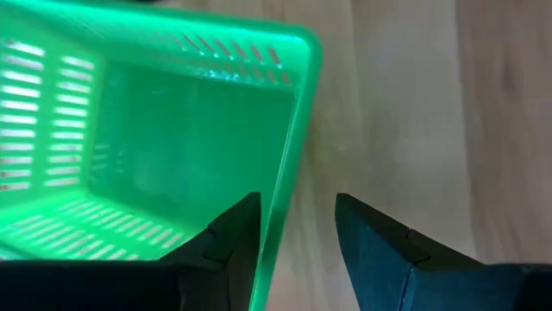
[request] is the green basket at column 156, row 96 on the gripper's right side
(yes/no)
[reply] No
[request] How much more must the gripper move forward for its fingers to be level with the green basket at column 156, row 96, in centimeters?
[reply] Depth-wise, along the approach, the green basket at column 156, row 96 lies in front of the fingers by 6.8 centimeters.
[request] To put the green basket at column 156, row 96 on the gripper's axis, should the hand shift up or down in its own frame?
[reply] In the end effector's frame, the vertical direction toward the green basket at column 156, row 96 is up.
